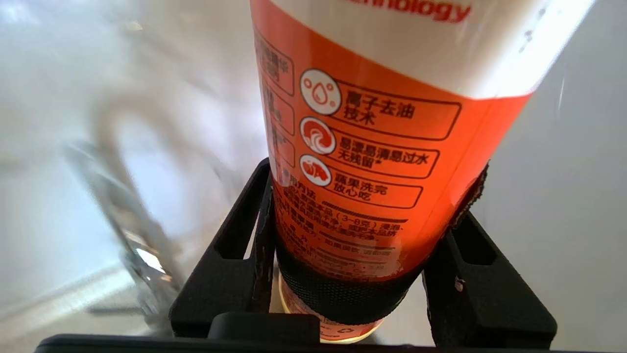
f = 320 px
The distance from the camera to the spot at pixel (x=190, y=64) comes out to 374 mm.
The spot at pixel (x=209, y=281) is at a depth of 67 mm.
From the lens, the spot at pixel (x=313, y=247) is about 71 mm away.
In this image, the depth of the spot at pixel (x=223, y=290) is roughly 65 mm.
